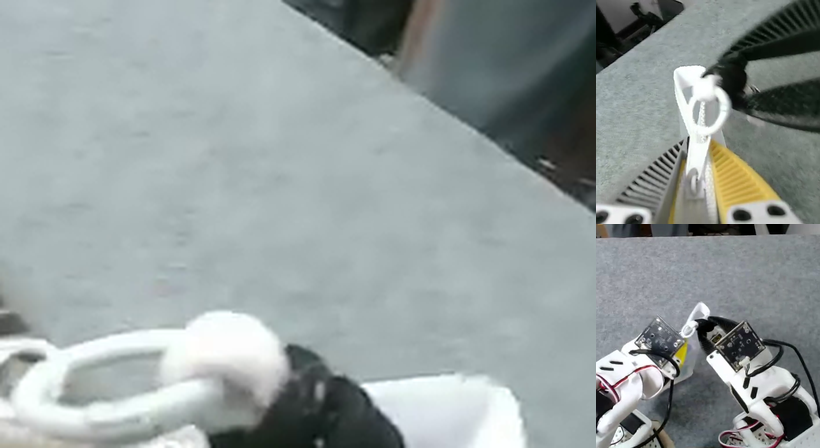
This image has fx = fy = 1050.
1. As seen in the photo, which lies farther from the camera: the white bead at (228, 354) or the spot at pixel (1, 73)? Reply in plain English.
It would be the spot at pixel (1, 73).
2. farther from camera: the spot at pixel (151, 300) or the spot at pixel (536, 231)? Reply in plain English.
The spot at pixel (536, 231) is the more distant one.
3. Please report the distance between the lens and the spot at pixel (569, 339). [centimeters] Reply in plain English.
The depth is 47.1 cm.
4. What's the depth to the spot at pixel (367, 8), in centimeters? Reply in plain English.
It's 188.5 cm away.
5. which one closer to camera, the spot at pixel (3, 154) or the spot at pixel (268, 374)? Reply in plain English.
the spot at pixel (268, 374)
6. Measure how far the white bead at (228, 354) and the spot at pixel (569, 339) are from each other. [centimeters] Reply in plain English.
Straight line: 37.6 cm.
